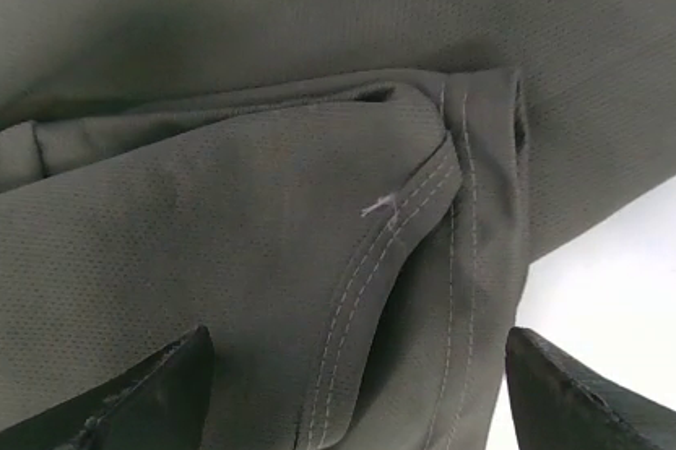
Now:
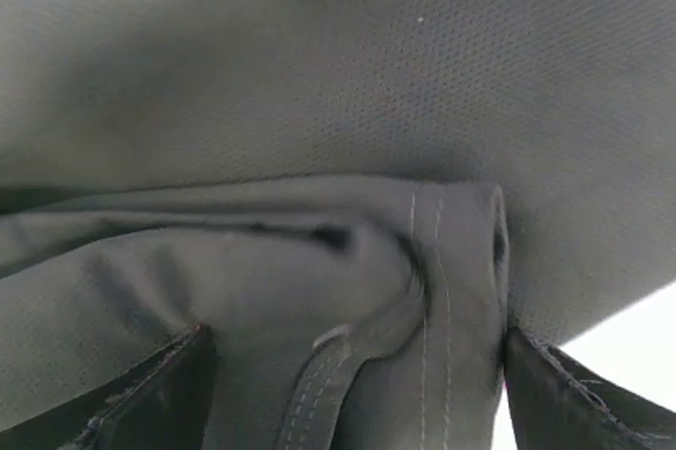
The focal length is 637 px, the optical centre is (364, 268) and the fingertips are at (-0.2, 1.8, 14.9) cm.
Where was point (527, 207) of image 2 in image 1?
[545, 97]
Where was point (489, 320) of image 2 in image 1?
[514, 202]
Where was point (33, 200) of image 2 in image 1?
[96, 107]
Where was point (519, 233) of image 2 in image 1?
[538, 123]
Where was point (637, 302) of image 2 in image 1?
[649, 188]
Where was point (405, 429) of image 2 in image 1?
[434, 313]
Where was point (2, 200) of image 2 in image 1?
[68, 108]
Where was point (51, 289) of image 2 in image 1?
[109, 180]
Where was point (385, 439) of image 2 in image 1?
[417, 321]
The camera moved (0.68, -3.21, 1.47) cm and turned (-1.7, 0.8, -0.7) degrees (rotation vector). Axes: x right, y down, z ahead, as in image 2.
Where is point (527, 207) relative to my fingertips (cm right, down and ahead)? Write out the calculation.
Same point in image 1: (545, 97)
Lens distortion: small
With the camera's turn undone = (545, 97) rotated by (1.7, -0.8, 0.7) degrees = (539, 79)
Disparity in y = 79 - 207 = -128 px
Pixels from centre = 79 - 268 = -189 px
Depth = (focal length · move down - pixels from centre · move ahead) / disparity = (637 · (-3.21) - (-189) · 1.47) / (-128) = (-2044.77 - (-277.83)) / (-128) = -1766.94 / (-128) = 13.8 cm
Right of the camera = (x - centre x) · depth / focal length = (527 - 364) · 13.8 / 637 = 3.5 cm
Down from the camera = (y - centre y) · depth / focal length = (207 - 268) · 13.8 / 637 = -1.3 cm
Offset = (right, down, depth) - fingertips = (3.5, -1.3, 13.8) - (-0.2, 1.8, 14.9) = (3.7, -3.1, -1.1) cm
Would closing now pinch that exact spot? no
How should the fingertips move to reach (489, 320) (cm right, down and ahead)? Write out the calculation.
Same point in image 1: (514, 202)
Lens distortion: small
With the camera's turn undone = (514, 202) rotated by (1.7, -0.8, 0.7) degrees = (506, 185)
Disparity in y = 185 - 320 = -135 px
Pixels from centre = 185 - 268 = -83 px
Depth = (focal length · move down - pixels from centre · move ahead) / disparity = (637 · (-3.21) - (-83) · 1.47) / (-135) = (-2044.77 - (-122.01)) / (-135) = -1922.76 / (-135) = 14.2 cm
Right of the camera = (x - centre x) · depth / focal length = (489 - 364) · 14.2 / 637 = 2.8 cm
Down from the camera = (y - centre y) · depth / focal length = (320 - 268) · 14.2 / 637 = 1.2 cm
Offset = (right, down, depth) - fingertips = (2.8, 1.2, 14.2) - (-0.2, 1.8, 14.9) = (3.0, -0.6, -0.7) cm
Would closing now pinch that exact spot? maybe
